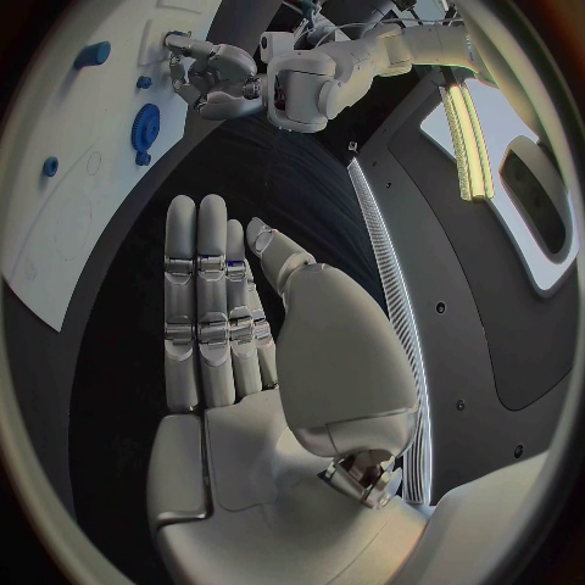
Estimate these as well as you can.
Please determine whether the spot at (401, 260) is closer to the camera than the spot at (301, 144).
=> Yes.
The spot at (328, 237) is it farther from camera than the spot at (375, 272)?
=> No.
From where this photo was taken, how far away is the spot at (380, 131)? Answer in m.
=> The spot at (380, 131) lies at roughly 1.99 m from the camera.
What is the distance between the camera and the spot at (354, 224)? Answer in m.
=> Looking through the camera, the spot at (354, 224) is about 1.68 m away.
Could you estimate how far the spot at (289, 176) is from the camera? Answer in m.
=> The depth of the spot at (289, 176) is 1.27 m.
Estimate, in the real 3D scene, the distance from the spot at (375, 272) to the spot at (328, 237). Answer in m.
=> Between the spot at (375, 272) and the spot at (328, 237), the distance is 0.70 m.
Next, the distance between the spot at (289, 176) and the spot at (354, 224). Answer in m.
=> The segment joining the spot at (289, 176) and the spot at (354, 224) has a length of 0.85 m.
